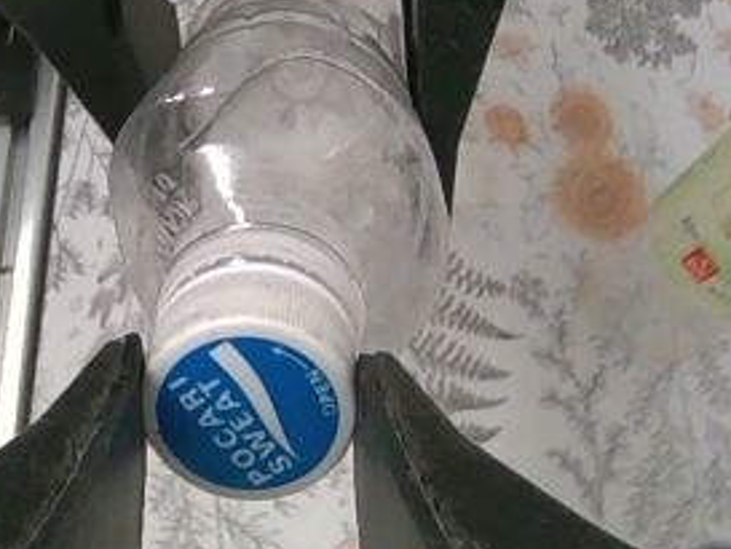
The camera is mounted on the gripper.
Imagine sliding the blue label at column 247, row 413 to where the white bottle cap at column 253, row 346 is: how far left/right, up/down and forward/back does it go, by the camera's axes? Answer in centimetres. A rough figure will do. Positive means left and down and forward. (0, -1, 0)
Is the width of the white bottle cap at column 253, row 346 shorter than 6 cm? Yep
